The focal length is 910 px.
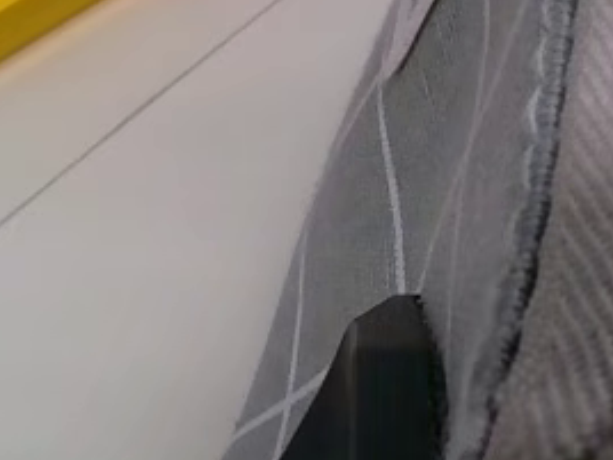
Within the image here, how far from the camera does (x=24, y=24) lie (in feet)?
1.292

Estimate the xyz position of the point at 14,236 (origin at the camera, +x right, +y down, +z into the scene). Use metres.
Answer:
(-0.086, 0.002, 0.272)

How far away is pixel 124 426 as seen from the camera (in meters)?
0.183

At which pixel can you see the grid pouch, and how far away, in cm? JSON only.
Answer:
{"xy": [582, 159], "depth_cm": 5.9}

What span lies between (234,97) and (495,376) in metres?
0.235

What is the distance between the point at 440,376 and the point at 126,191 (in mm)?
206

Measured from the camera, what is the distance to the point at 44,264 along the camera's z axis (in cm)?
25.2

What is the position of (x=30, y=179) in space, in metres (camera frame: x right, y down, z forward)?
(-0.089, -0.016, 0.297)

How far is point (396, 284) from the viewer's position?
10.8cm

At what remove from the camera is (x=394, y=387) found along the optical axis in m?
0.070

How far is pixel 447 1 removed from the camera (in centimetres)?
12.2

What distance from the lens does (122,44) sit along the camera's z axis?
363 millimetres

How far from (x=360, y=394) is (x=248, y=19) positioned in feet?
0.925

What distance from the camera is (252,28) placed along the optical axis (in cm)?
32.4
